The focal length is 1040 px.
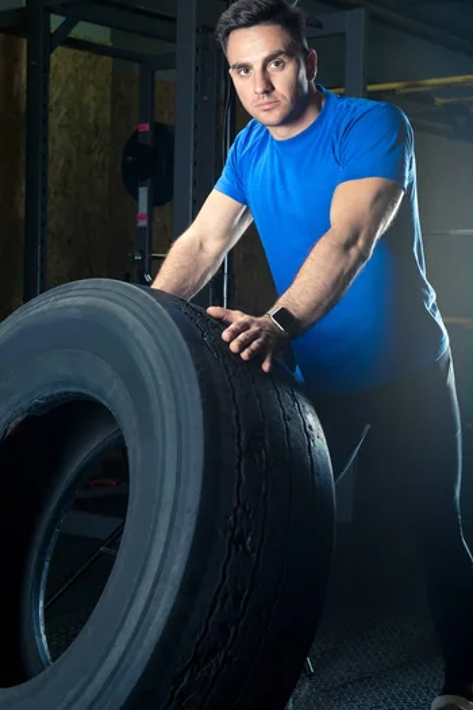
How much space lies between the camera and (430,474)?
1.85m

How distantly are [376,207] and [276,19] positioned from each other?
0.36m

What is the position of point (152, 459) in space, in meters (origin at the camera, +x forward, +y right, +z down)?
(1.33, -0.11, 0.13)

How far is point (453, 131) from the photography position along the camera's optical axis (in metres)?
6.49

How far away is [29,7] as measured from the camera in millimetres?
3814

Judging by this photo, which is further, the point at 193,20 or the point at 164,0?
the point at 164,0

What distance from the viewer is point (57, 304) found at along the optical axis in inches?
61.7

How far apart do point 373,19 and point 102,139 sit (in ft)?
4.97

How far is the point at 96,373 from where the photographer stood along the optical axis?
147 centimetres

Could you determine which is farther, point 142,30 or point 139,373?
point 142,30

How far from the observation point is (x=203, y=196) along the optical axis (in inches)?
132

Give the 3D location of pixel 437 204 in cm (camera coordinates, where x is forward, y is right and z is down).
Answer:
(792, 153, -115)

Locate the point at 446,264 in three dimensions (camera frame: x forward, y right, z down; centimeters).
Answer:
(797, 162, -70)

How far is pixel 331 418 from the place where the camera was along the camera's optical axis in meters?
1.81

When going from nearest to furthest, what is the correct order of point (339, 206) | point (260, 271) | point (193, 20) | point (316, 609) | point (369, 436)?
point (316, 609), point (339, 206), point (369, 436), point (193, 20), point (260, 271)

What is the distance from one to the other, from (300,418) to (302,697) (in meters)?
1.08

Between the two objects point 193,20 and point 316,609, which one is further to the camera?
point 193,20

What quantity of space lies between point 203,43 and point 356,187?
6.35 ft

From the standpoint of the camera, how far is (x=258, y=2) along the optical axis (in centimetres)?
167

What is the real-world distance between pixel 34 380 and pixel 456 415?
77 centimetres

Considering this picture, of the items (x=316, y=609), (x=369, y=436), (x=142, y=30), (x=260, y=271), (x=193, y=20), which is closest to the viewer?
(x=316, y=609)

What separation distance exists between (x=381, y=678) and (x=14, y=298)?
281 centimetres

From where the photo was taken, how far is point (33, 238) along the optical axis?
3.77 meters
